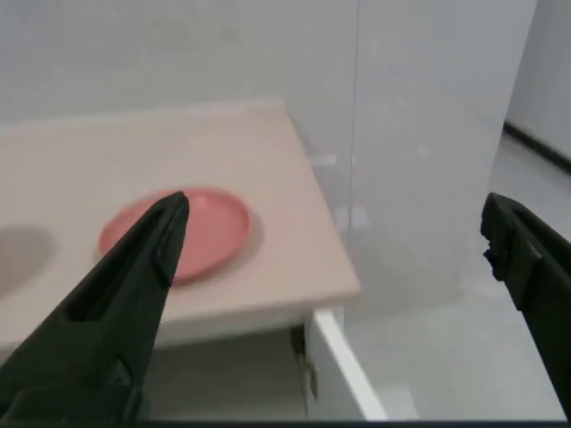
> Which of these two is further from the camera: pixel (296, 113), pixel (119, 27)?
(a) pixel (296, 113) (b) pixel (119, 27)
a
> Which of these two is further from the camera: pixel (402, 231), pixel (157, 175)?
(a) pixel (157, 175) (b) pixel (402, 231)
b
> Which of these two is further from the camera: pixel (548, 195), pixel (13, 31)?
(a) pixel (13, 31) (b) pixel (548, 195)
b
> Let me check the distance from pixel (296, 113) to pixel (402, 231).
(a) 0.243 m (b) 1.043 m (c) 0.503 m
c
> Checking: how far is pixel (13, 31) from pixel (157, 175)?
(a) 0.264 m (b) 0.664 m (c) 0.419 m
c
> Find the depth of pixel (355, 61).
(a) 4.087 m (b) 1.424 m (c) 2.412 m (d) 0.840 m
d
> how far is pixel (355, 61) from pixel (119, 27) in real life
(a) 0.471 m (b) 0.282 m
a
